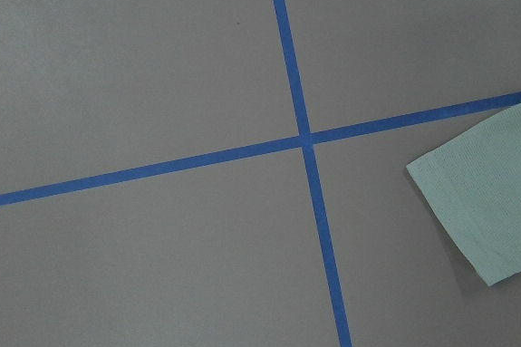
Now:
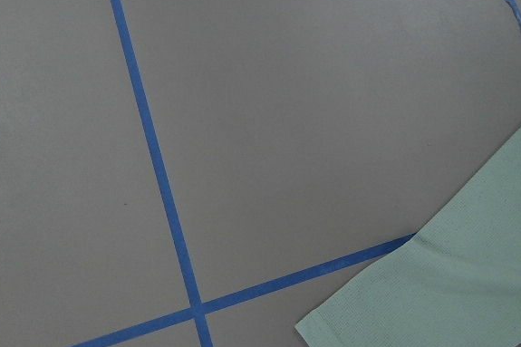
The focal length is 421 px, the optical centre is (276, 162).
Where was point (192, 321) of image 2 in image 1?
[300, 149]
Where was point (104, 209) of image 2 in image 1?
[216, 27]
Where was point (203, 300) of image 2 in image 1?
[312, 130]
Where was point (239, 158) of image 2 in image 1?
out of view
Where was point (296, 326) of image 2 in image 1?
[408, 166]
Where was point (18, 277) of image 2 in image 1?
[129, 88]
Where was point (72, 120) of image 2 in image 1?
out of view
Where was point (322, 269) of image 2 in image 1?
[442, 112]
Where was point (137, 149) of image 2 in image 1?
out of view
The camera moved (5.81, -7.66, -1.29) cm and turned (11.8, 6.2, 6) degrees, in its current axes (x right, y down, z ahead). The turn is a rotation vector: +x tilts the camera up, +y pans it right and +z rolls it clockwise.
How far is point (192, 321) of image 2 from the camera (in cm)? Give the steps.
Same point in image 1: (300, 149)
Lens distortion: small
Without the rotation = (300, 149) rotated by (-11.8, -6.2, -6) degrees = (257, 236)
Disparity in y = 236 - 321 = -85 px
Pixels from centre = 236 - 162 = 74 px
Depth = (focal length * move down - pixels from centre * move ahead) / disparity = (421 * (-7.66) - 74 * (-1.29)) / (-85) = (-3224.86 - (-95.46)) / (-85) = -3129.4 / (-85) = 36.8 cm
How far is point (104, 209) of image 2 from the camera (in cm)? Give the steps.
Same point in image 1: (216, 27)
Lens distortion: small
Without the rotation = (216, 27) rotated by (-11.8, -6.2, -6) degrees = (163, 125)
Disparity in y = 125 - 209 = -84 px
Pixels from centre = 125 - 162 = -37 px
Depth = (focal length * move down - pixels from centre * move ahead) / disparity = (421 * (-7.66) - (-37) * (-1.29)) / (-84) = (-3224.86 - 47.73) / (-84) = -3272.59 / (-84) = 39.0 cm
